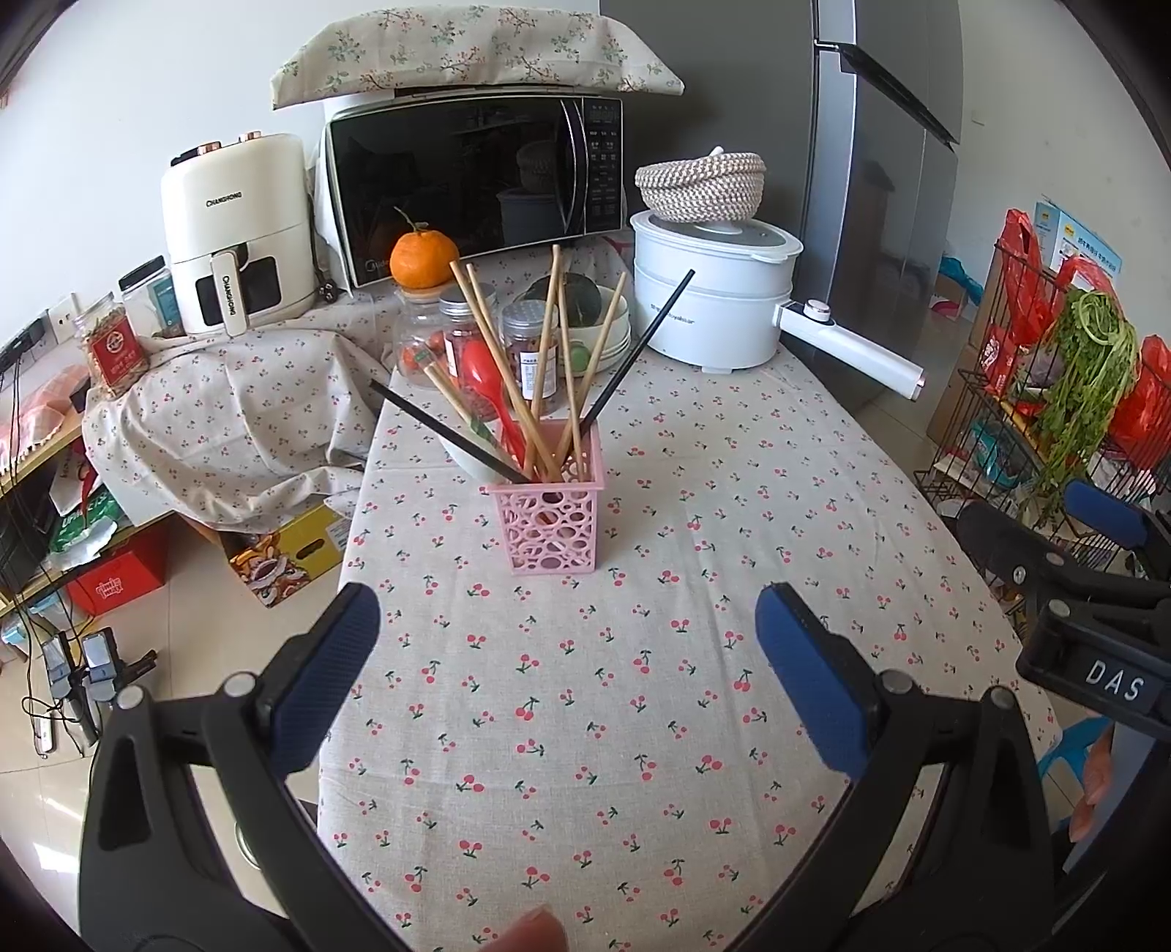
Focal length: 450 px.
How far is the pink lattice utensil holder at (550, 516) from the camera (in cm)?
30.9
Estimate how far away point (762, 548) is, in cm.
36.4
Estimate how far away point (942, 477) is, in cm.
49.3
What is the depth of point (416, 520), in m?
0.395
